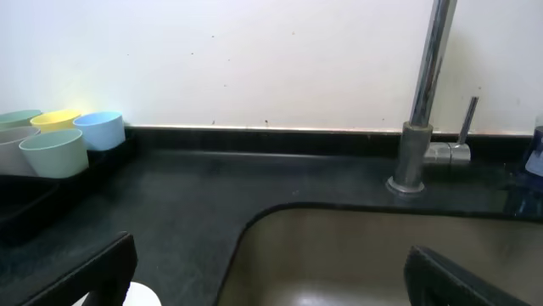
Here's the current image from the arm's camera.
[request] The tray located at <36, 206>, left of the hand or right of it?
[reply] left
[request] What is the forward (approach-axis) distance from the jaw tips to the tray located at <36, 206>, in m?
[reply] ~0.189 meters
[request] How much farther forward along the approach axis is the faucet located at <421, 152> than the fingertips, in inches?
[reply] ~10.0 inches
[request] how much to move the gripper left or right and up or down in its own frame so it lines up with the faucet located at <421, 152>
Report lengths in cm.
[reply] right 19.4 centimeters, down 9.5 centimeters
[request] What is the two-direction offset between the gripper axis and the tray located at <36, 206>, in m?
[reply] left 0.289 meters, down 0.141 meters
